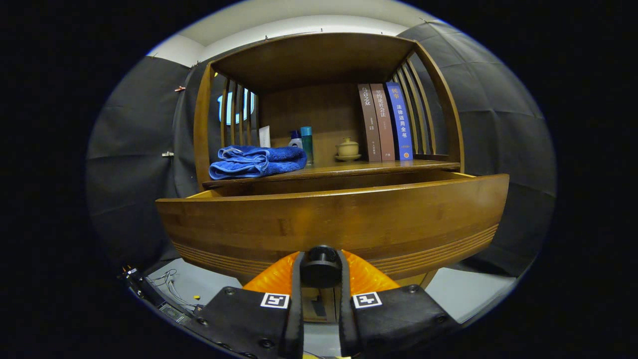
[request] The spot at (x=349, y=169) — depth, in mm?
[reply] ~269mm
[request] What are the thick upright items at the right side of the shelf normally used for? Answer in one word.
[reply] Reading
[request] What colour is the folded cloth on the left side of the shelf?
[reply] Bright blue
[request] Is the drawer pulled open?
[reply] Yes, the drawer is pulled open.
